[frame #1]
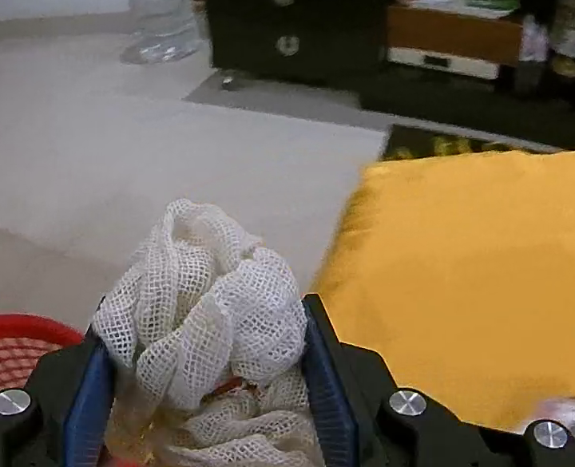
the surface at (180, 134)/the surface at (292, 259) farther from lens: the surface at (180, 134)
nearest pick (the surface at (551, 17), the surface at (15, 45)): the surface at (551, 17)
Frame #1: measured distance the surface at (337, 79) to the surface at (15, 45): 1.65 m
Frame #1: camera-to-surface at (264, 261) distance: 0.11 m
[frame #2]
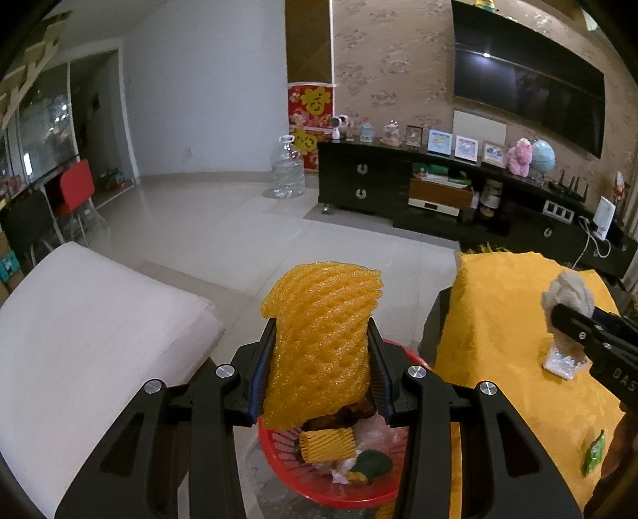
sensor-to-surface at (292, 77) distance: 1.32 m
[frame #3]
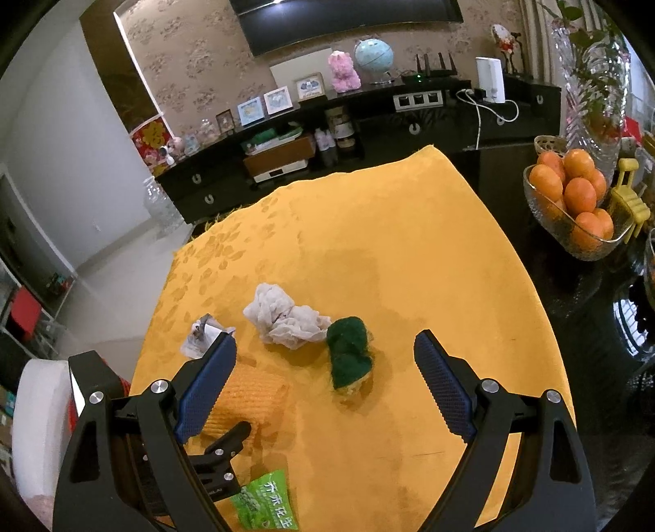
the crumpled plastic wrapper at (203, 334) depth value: 0.24 m
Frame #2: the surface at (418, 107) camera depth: 1.22 m
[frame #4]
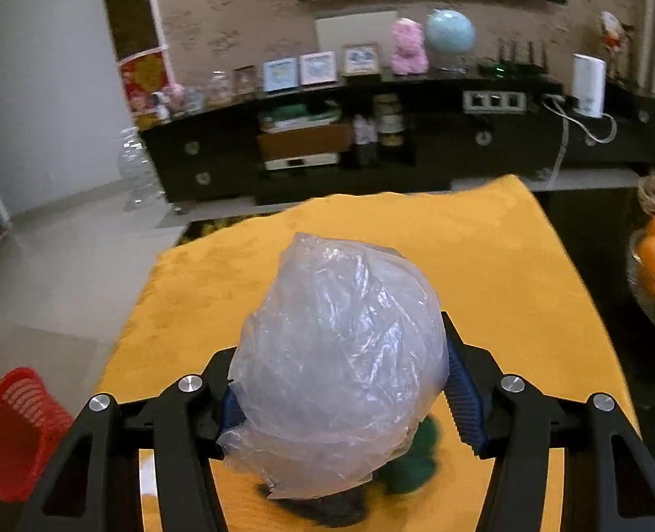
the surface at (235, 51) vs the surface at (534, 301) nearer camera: the surface at (534, 301)
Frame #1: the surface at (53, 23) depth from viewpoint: 1.98 m
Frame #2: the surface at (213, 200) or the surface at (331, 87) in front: the surface at (331, 87)
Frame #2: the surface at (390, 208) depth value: 1.26 m
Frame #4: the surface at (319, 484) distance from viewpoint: 0.08 m
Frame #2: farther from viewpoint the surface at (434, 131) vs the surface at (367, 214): the surface at (367, 214)
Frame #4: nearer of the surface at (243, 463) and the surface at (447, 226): the surface at (243, 463)
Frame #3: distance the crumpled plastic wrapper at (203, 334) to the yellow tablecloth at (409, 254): 0.25 m
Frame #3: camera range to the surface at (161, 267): 1.28 m
